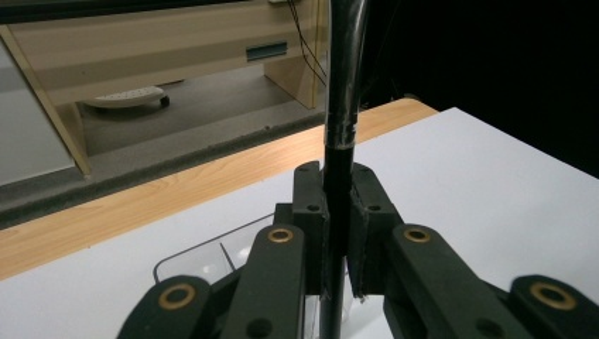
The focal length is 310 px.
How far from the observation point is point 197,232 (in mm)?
330

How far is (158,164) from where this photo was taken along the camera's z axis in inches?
54.06

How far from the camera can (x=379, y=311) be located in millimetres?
270

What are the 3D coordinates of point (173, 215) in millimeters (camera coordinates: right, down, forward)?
(-143, 53, 347)

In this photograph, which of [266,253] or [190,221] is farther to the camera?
[190,221]

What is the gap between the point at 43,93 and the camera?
3.496 ft

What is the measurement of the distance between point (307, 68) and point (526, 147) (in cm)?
134.4

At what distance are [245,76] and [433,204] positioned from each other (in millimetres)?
1939

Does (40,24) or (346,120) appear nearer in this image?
(346,120)

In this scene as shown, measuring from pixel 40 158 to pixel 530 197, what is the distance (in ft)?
4.925

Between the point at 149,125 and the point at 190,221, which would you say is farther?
the point at 149,125

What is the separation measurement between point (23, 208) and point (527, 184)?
1.564 metres

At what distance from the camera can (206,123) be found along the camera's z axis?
5.369ft

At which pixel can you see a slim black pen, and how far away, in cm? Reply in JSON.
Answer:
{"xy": [336, 141], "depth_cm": 8.4}

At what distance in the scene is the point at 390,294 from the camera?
0.075 metres

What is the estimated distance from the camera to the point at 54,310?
0.861ft

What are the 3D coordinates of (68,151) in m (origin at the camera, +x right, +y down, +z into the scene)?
(-0.923, -0.067, 1.215)

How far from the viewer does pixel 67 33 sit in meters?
1.013
